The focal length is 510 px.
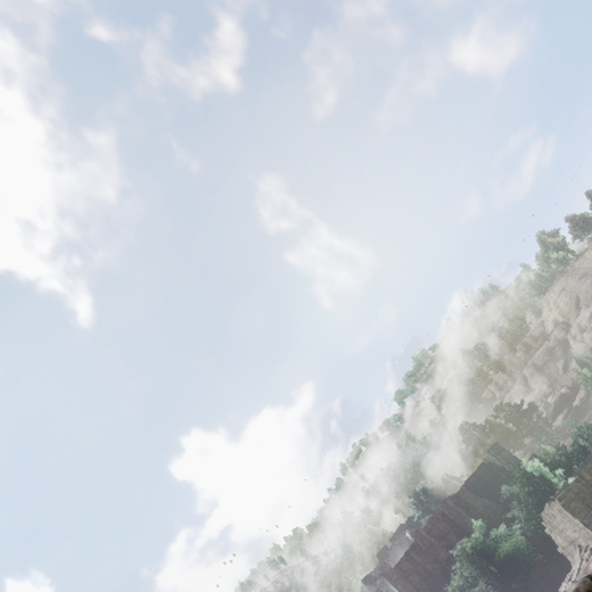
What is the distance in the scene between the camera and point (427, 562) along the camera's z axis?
49.1 meters

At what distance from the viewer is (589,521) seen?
29101 millimetres

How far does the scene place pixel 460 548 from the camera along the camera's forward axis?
41.7 m

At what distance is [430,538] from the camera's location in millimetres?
49884

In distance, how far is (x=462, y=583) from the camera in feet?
130

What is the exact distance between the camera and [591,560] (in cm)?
667

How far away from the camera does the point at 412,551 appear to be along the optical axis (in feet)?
164

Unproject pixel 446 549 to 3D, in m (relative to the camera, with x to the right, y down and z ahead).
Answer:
(15.67, 26.31, 49.37)

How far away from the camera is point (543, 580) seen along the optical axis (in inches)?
1825

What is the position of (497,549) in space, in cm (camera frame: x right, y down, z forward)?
(1732, 2177, 4072)

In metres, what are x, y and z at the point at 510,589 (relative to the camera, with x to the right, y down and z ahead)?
(17.78, 24.30, 38.92)

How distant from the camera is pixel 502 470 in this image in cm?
6037
